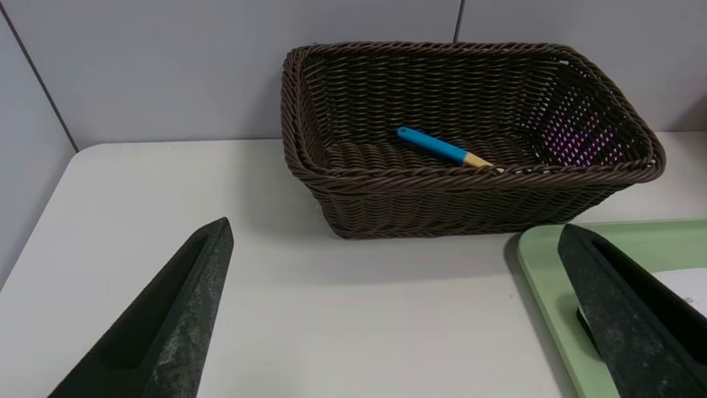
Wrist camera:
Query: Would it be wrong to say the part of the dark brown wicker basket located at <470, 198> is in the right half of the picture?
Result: no
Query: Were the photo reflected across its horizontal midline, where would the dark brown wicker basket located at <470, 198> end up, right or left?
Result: right
